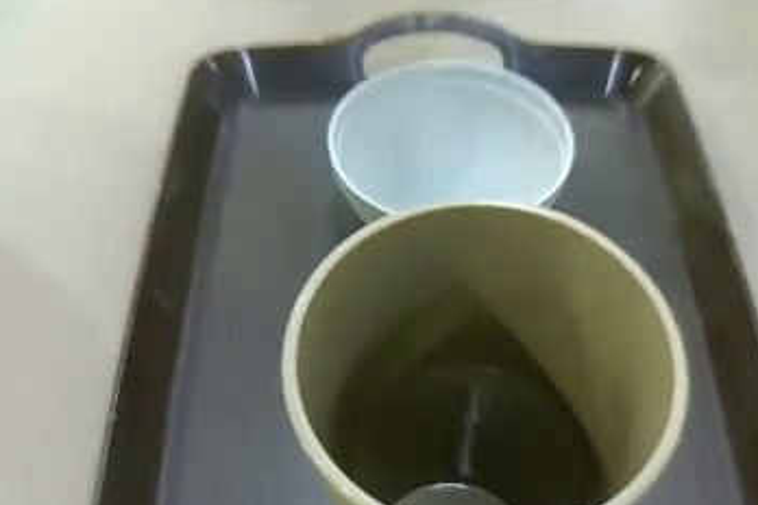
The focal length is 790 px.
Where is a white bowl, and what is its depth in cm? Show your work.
Location: (428, 133)
Edge pixels: (330, 147), (569, 126)
Size in the image = sqrt((569 - 330)^2 + (147 - 126)^2) = 240 px
Actual size: about 11.3 cm
Distance from the camera = focal length * actual size / size in the image = 790 * 11.3 / 240 = 37.2 cm
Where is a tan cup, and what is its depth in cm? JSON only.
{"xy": [408, 281], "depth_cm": 20.7}
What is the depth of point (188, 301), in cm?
37.0
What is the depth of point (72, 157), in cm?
43.0
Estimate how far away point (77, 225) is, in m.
0.401
